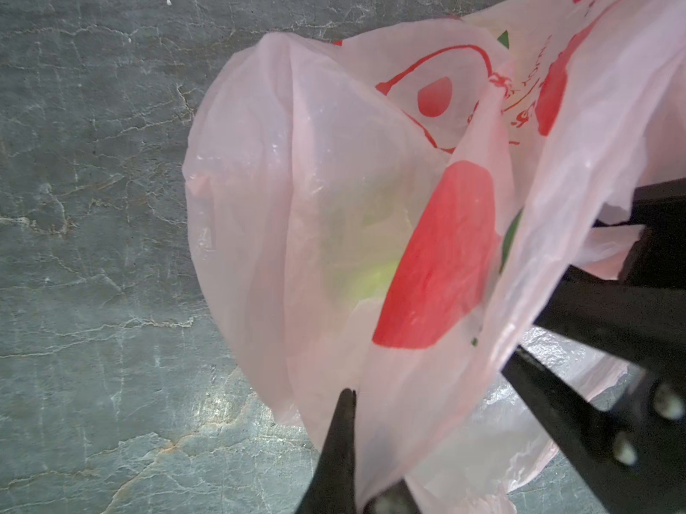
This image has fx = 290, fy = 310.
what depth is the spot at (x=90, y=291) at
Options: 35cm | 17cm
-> 17cm
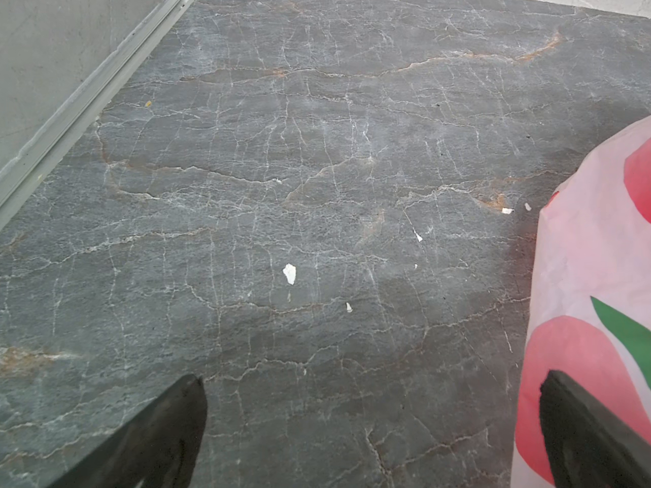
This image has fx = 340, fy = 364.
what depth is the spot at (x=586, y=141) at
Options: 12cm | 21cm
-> 21cm
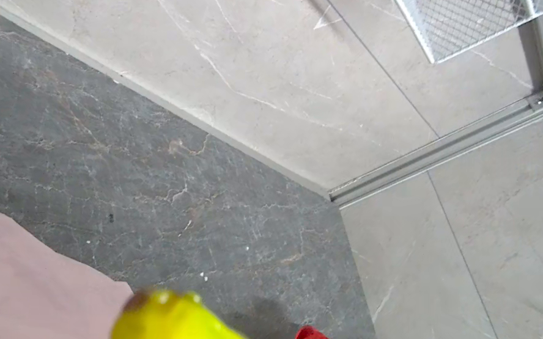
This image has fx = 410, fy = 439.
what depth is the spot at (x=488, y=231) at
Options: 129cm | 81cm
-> 81cm
